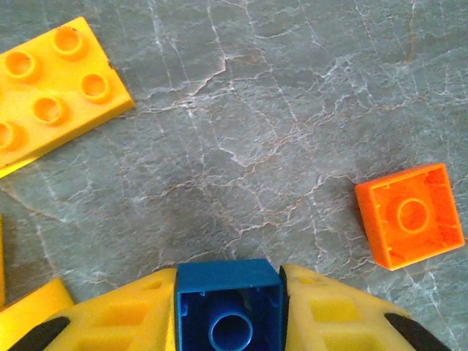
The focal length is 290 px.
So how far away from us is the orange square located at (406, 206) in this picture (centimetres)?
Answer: 10.7
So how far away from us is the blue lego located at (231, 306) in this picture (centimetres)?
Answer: 8.1
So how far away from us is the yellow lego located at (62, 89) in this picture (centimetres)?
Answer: 9.2
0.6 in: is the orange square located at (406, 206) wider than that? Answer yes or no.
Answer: yes
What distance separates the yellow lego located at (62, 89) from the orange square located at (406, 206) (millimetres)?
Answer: 127
